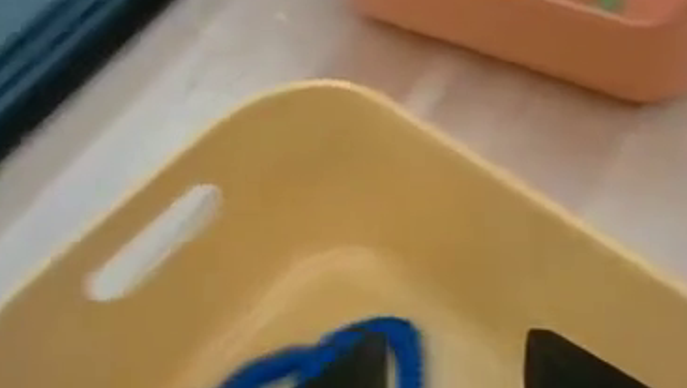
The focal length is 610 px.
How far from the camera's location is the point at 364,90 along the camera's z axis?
186mm

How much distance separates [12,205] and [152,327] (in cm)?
12.9

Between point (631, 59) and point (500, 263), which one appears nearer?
point (500, 263)

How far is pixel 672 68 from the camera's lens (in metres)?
0.239

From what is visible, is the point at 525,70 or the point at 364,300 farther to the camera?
the point at 525,70

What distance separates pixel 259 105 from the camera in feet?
0.621

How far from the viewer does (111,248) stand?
0.177m

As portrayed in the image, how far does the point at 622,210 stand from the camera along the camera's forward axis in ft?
0.794

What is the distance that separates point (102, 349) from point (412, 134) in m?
0.116

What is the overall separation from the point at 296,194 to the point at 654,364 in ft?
0.416

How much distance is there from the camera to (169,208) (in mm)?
194

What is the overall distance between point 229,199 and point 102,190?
0.110 metres

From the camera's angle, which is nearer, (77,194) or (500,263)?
(500,263)

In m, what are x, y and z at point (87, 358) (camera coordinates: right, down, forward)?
(-0.077, 0.050, 0.184)

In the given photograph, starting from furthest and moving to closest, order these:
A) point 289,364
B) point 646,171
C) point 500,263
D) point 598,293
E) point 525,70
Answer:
point 525,70 → point 646,171 → point 289,364 → point 500,263 → point 598,293

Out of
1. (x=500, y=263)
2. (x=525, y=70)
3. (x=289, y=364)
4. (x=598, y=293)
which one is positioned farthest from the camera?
(x=525, y=70)

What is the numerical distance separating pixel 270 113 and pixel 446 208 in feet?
0.203

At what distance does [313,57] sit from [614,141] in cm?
14.9

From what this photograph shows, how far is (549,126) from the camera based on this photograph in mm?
271

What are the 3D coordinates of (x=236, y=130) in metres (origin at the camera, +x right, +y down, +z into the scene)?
(-0.032, -0.019, 0.190)

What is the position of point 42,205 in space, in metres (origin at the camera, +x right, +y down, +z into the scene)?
(-0.136, 0.006, 0.285)

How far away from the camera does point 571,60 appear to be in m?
0.256

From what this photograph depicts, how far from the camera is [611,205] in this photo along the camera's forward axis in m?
0.244
